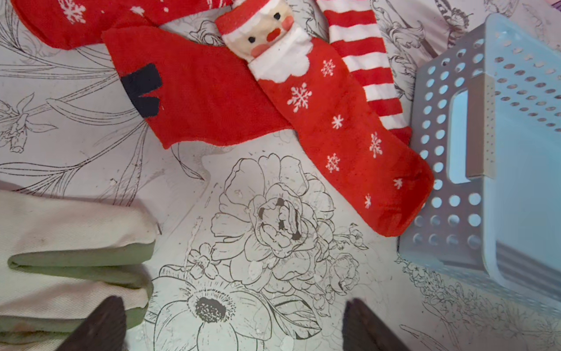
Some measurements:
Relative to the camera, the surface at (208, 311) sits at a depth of 21.7 centimeters.
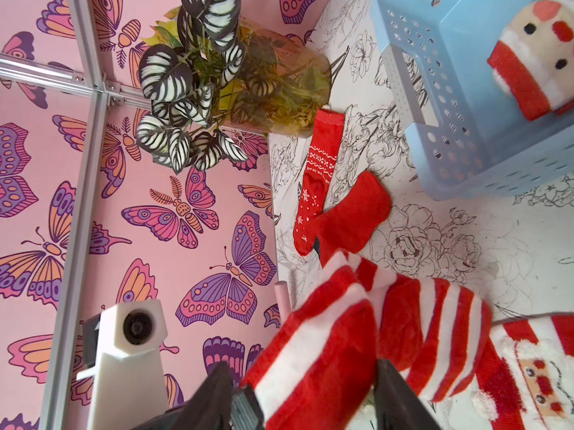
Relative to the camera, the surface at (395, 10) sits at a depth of 26.1 centimeters.
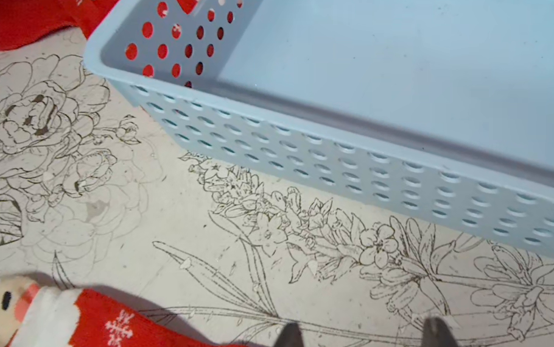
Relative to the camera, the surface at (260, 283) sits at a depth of 23.1 centimeters.
